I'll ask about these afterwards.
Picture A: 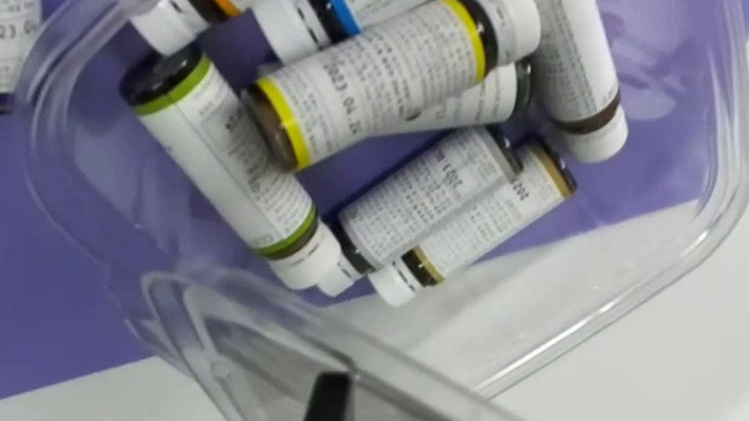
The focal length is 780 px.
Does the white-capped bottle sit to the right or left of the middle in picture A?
left

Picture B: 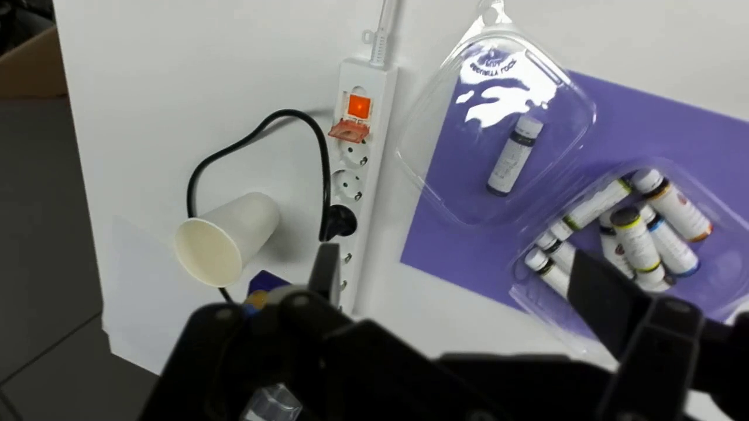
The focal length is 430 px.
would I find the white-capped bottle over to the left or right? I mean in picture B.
right

